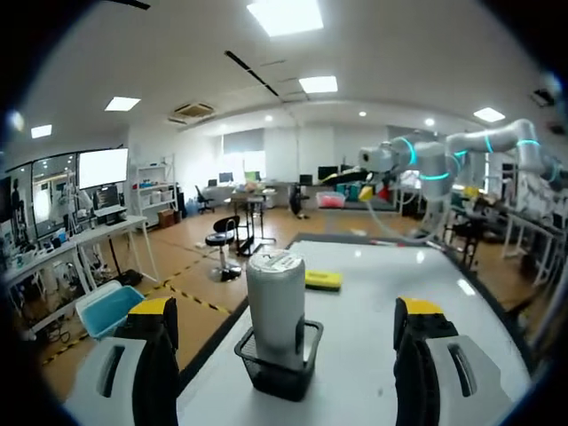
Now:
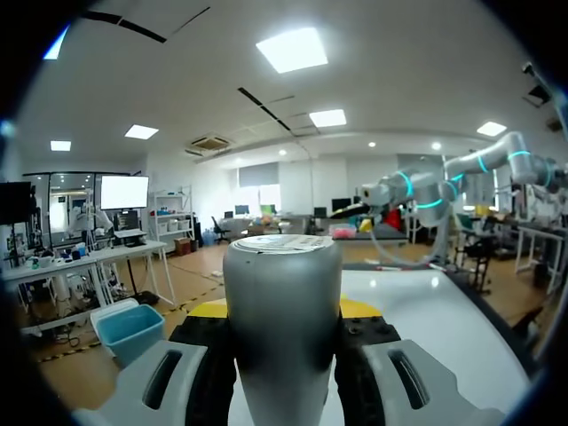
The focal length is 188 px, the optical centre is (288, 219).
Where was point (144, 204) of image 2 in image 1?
[124, 178]
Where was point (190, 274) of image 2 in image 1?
[173, 247]
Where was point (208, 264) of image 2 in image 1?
[191, 235]
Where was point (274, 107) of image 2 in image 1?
[262, 72]
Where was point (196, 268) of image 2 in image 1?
[180, 240]
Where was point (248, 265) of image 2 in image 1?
moved
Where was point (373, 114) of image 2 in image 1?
[366, 83]
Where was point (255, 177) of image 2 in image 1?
[239, 144]
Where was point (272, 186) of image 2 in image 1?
[257, 153]
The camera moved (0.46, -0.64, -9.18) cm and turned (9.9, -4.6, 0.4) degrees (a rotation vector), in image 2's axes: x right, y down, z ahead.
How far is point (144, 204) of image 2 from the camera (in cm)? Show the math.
Same point in image 1: (124, 178)
Lens distortion: too large to triangulate
Estimated depth ≈ 166.4 cm
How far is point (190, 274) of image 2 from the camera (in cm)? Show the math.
Same point in image 1: (173, 247)
Lens distortion: too large to triangulate
Estimated depth ≈ 270.4 cm
